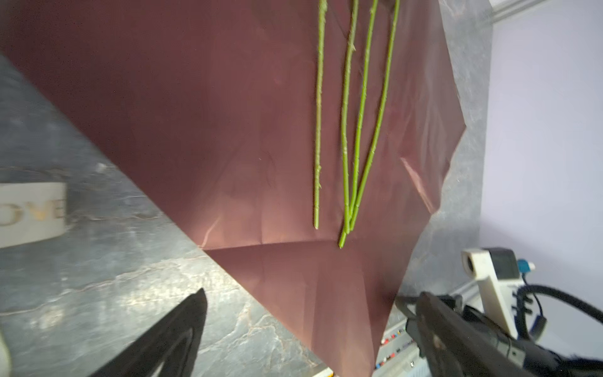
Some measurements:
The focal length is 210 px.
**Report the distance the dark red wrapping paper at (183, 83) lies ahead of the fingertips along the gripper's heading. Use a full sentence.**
The dark red wrapping paper at (183, 83) lies ahead of the gripper tips, along the gripper axis, by 0.111 m.

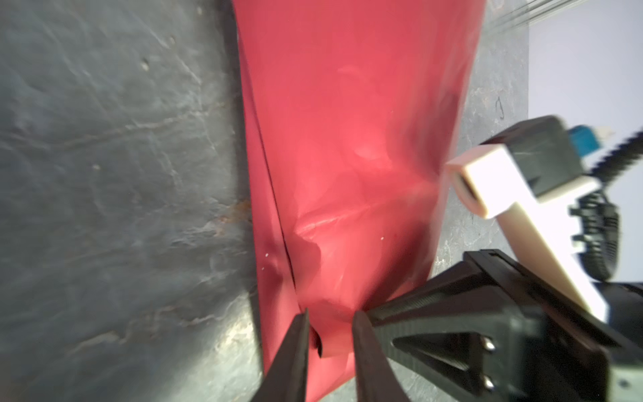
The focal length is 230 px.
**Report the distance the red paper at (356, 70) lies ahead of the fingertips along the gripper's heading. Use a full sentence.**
The red paper at (356, 70) lies ahead of the gripper tips, along the gripper axis, by 0.072 m.

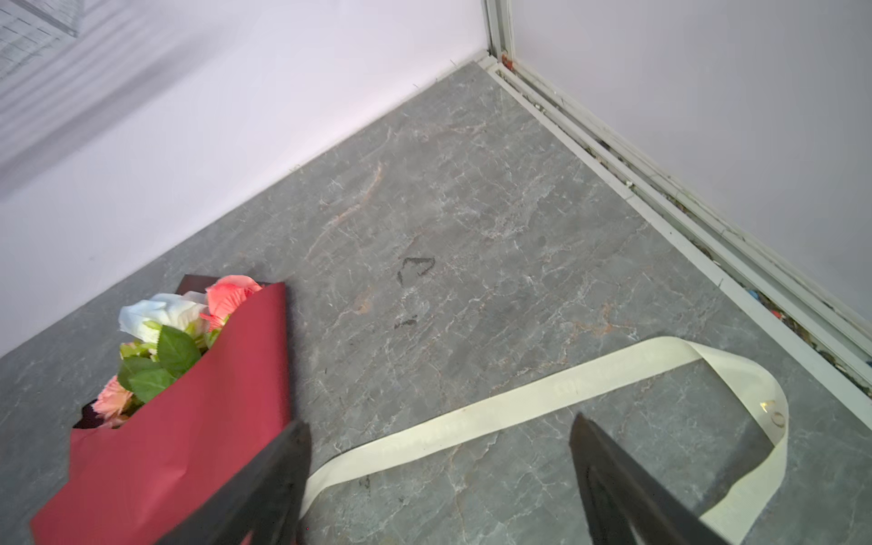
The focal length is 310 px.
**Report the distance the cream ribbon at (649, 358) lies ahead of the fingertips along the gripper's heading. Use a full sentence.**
The cream ribbon at (649, 358) lies ahead of the gripper tips, along the gripper axis, by 0.132 m.

